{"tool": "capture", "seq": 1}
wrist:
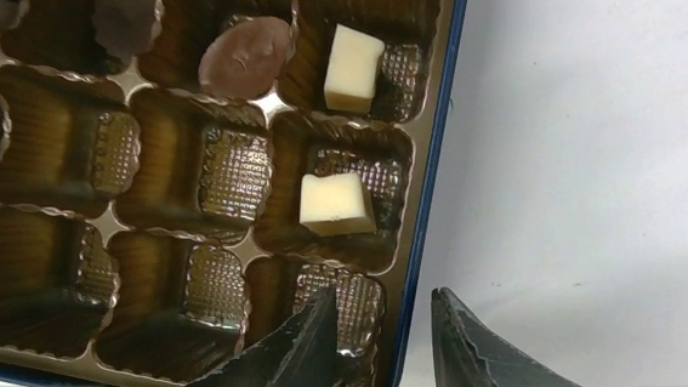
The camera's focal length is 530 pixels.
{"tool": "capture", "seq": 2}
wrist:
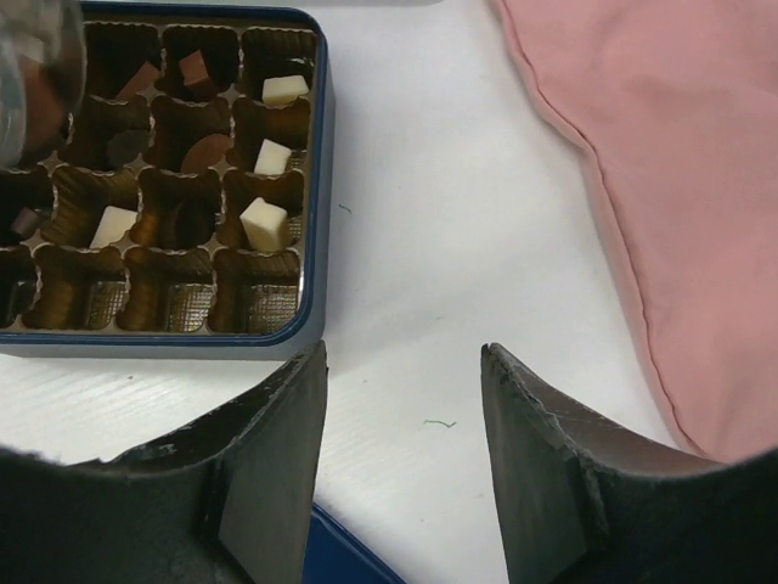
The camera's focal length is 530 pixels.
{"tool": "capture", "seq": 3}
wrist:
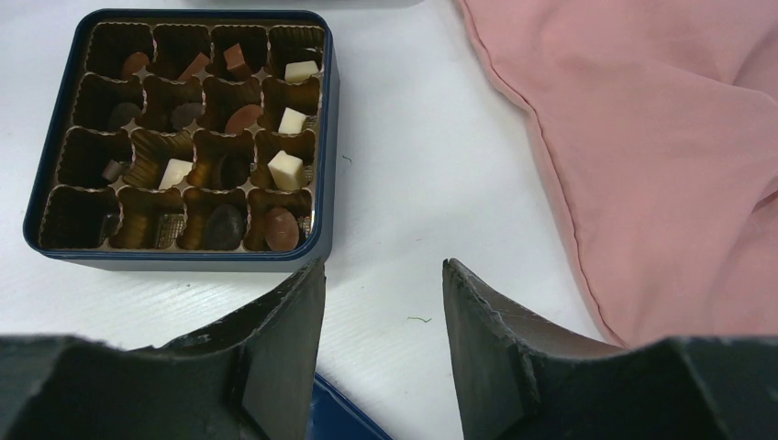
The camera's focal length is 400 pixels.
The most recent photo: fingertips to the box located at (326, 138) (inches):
5.6
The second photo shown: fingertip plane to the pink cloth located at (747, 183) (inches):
6.3
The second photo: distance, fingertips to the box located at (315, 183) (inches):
5.4
